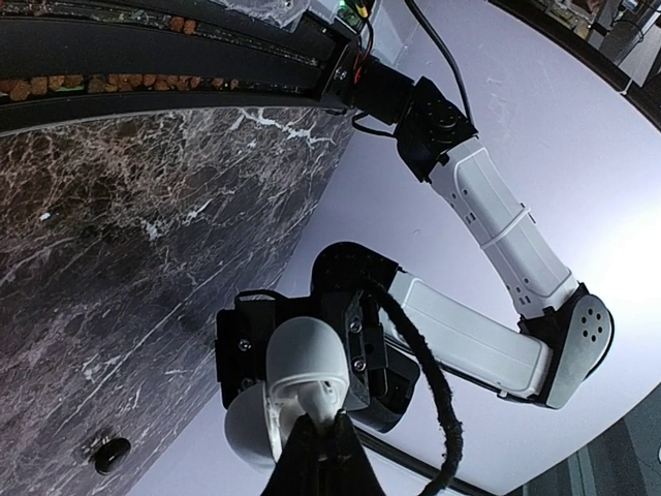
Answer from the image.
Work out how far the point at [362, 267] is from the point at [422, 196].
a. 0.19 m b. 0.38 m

b. 0.38 m

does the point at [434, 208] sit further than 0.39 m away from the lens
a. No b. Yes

b. Yes

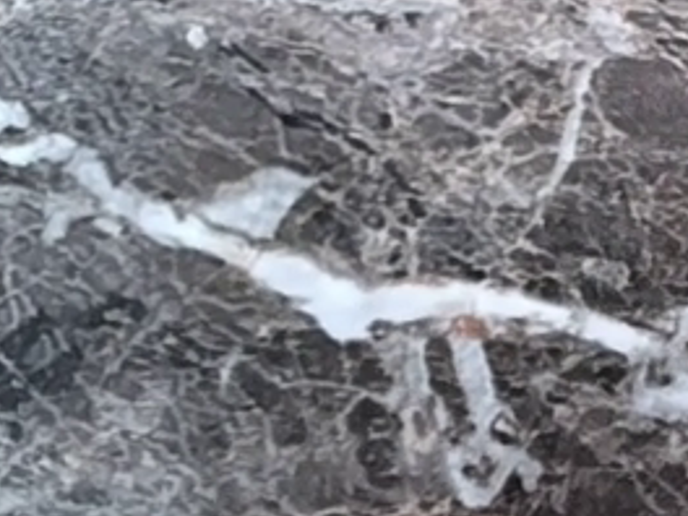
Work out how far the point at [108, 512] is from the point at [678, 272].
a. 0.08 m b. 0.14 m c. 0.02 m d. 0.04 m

a. 0.08 m

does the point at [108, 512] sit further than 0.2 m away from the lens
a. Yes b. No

b. No

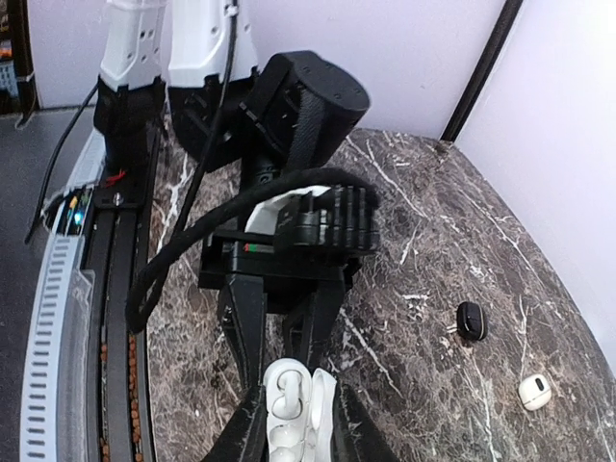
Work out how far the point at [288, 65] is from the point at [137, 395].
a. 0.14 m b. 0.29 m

b. 0.29 m

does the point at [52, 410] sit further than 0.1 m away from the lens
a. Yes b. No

a. Yes

